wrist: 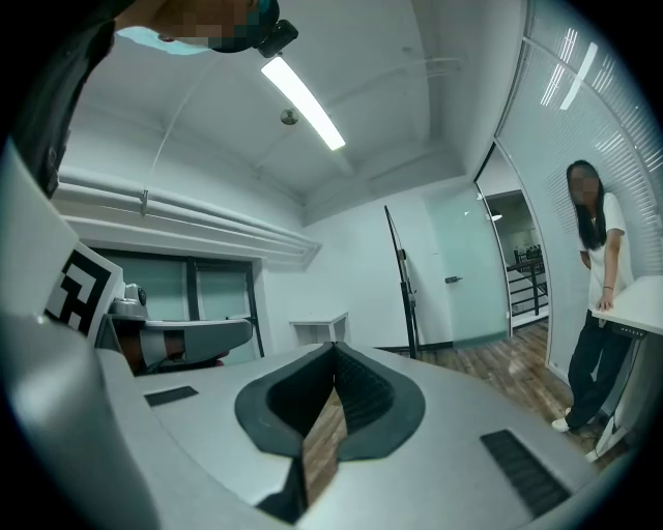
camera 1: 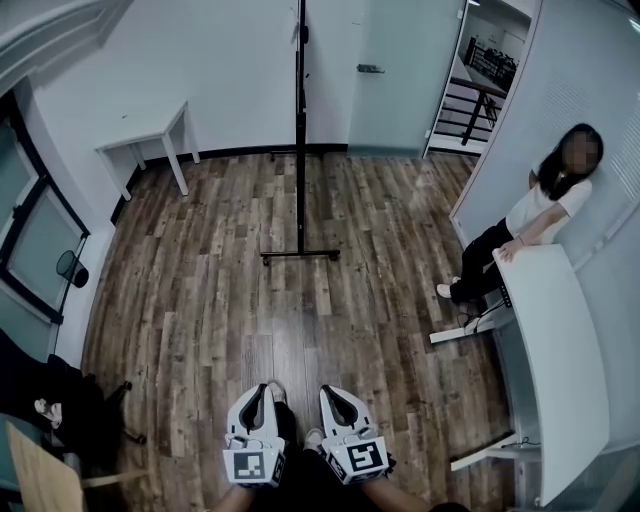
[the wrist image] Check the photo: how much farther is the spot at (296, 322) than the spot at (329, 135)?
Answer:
0.90m.
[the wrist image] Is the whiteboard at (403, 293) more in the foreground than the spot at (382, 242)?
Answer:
Yes.
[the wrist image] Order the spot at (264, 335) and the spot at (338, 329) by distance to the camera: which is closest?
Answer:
The spot at (264, 335).
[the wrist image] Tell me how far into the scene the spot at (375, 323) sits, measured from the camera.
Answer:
2.39m.
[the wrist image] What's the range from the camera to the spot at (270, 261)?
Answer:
2.42m.
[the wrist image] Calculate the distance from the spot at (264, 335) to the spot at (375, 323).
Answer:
1.73m.
